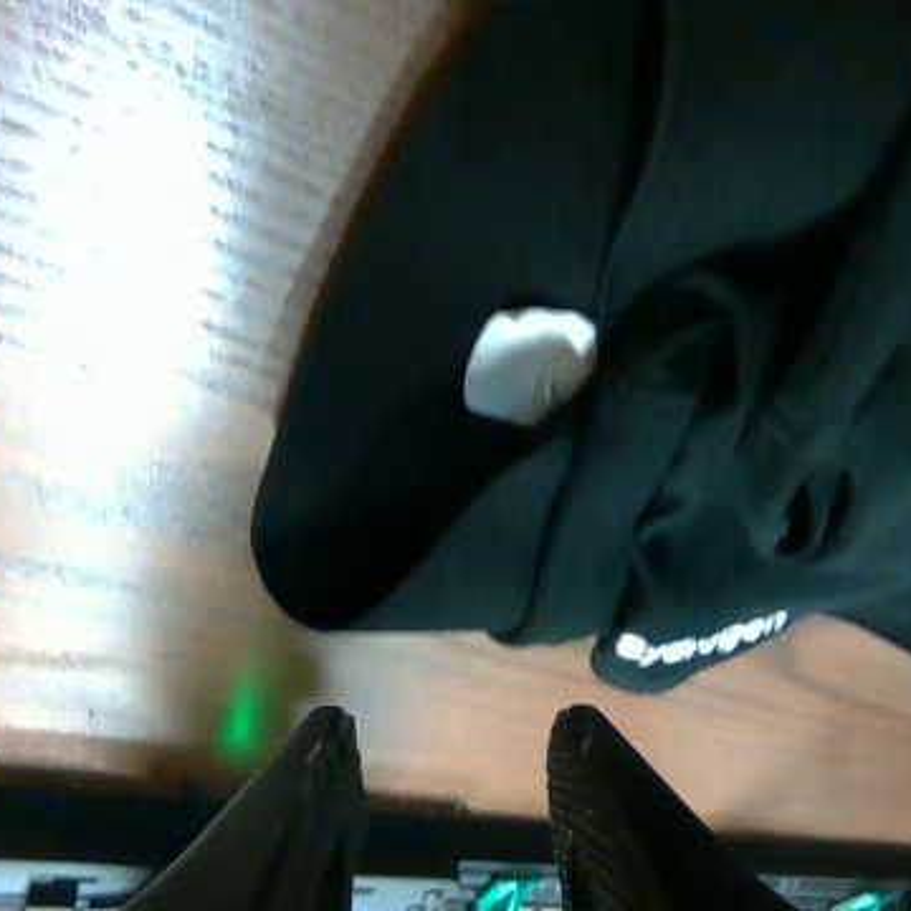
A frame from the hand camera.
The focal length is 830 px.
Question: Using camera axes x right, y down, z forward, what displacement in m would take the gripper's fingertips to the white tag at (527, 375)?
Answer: [0.016, -0.051, 0.081]

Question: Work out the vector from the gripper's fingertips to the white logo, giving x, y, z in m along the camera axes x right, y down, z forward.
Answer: [0.068, 0.015, 0.121]

